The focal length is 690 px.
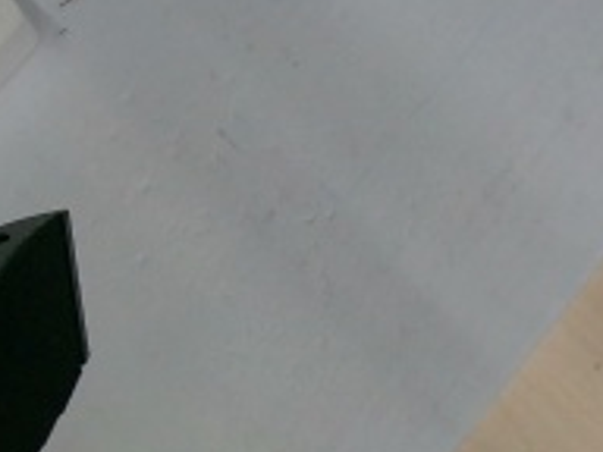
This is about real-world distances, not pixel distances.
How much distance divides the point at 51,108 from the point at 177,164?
0.061 m

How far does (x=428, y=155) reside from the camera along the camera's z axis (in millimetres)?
339

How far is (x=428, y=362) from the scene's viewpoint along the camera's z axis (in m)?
0.333

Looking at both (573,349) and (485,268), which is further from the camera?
(573,349)

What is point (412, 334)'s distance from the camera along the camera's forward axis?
33.2 centimetres

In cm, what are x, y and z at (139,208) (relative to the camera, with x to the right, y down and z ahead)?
(-7.4, -0.8, 31.4)

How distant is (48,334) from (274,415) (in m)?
0.241

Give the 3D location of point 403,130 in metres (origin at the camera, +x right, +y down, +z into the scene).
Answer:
(0.050, -0.047, 0.337)

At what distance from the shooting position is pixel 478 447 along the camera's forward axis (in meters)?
0.353

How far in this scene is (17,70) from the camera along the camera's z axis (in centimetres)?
30.8

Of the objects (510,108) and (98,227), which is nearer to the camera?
(98,227)

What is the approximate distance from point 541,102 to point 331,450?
20.4 centimetres

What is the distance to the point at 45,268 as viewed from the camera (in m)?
0.091

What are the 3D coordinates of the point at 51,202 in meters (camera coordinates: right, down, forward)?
(-0.113, -0.010, 0.308)

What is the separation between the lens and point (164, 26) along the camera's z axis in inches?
12.60

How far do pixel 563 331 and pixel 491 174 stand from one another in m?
0.095

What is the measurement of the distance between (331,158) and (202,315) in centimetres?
9.6

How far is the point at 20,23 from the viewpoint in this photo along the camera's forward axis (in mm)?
282

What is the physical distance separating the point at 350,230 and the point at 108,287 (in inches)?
4.57

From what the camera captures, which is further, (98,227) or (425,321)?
(425,321)

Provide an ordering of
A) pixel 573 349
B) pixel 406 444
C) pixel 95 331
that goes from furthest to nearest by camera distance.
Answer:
pixel 573 349 > pixel 406 444 > pixel 95 331

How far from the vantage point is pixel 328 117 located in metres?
0.331

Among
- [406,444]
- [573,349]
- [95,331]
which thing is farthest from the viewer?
[573,349]
